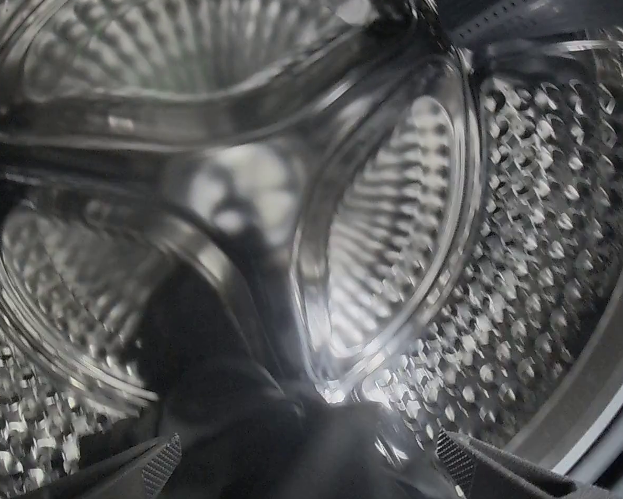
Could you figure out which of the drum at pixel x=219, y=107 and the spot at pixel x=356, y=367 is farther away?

spot at pixel x=356, y=367

